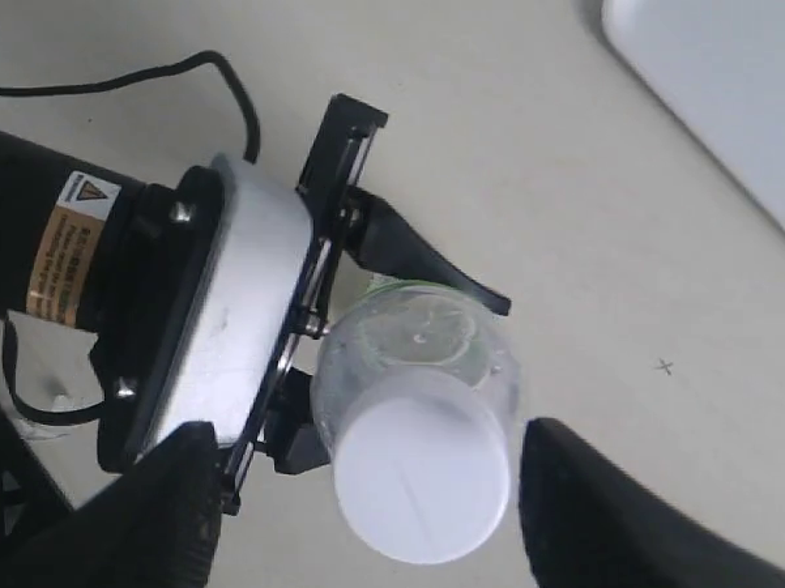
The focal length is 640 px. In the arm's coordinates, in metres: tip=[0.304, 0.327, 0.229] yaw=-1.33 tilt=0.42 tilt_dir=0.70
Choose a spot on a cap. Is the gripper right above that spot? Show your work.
Cap: pixel (421, 460)
Going straight down, the gripper lands at: (387, 446)
Offset right in the picture ≈ 0.008 m
Offset up in the picture ≈ -0.003 m
Picture right, in the arm's axes = (cos(yaw), sin(yaw)) = (cos(-1.33), sin(-1.33)) = (0.238, -0.971)
Picture up, in the arm's axes = (-sin(yaw), cos(yaw)) = (0.971, 0.238)
Move = offset right × picture right + offset up × picture up = 0.008 × (0.238, -0.971) + (-0.003) × (0.971, 0.238) = (-0.001, -0.008) m
Target = tip + move = (0.304, 0.327) + (-0.001, -0.008) = (0.303, 0.319) m
Distance to move = √((-0.001)² + (-0.008)²) = 0.008 m
Lined up (within 0.02 m)? 0.008 < 0.02, so yes
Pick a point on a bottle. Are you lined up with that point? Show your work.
Bottle: pixel (414, 384)
Going straight down, the gripper lands at: (387, 446)
Offset right in the picture ≈ 0.005 m
Offset up in the picture ≈ 0.012 m
Picture right, in the arm's axes = (cos(yaw), sin(yaw)) = (cos(-1.33), sin(-1.33)) = (0.238, -0.971)
Picture up, in the arm's axes = (-sin(yaw), cos(yaw)) = (0.971, 0.238)
Move = offset right × picture right + offset up × picture up = 0.005 × (0.238, -0.971) + 0.012 × (0.971, 0.238) = (0.013, -0.002) m
Target = tip + move = (0.304, 0.327) + (0.013, -0.002) = (0.317, 0.325) m
Distance to move = √(0.013² + (-0.002)²) = 0.013 m
Lined up (within 0.02 m)? 0.013 < 0.02, so yes
